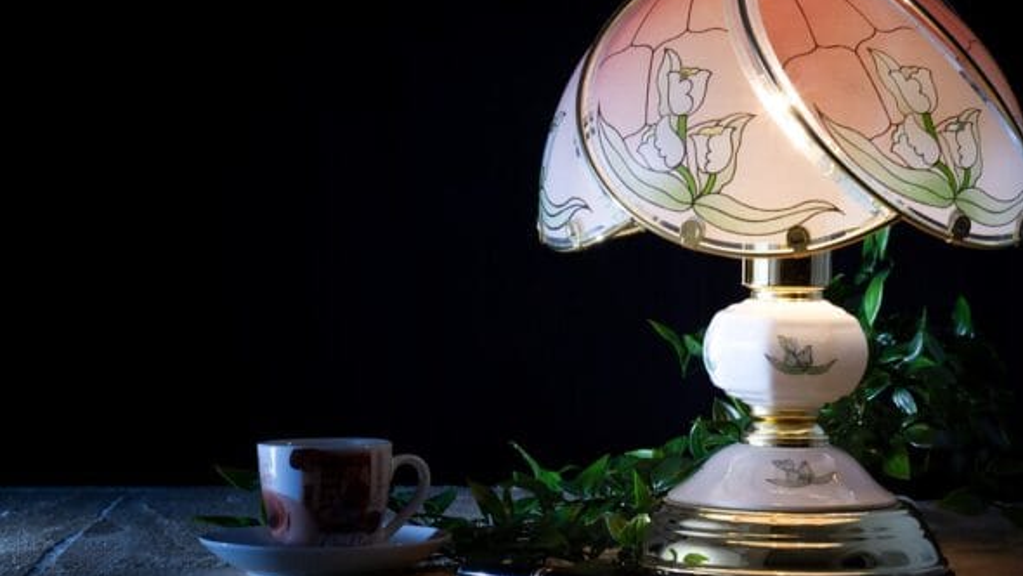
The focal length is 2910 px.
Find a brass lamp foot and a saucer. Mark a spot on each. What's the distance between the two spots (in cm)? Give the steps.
Brass lamp foot: pixel (798, 556), depth ≈ 169.7 cm
Saucer: pixel (319, 557), depth ≈ 171.8 cm
Offset in the image plane ≈ 28.2 cm
Depth offset = 171.8 − 169.7 = 2.1 cm
Total distance = √(offset in the image plane² + depth offset²) = √(28.2² + 2.1²) = 28.3 cm
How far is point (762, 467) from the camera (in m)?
1.740
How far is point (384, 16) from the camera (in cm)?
227.3
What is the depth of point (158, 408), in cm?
225.4
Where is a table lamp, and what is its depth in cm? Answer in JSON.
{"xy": [781, 184], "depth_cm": 173.2}
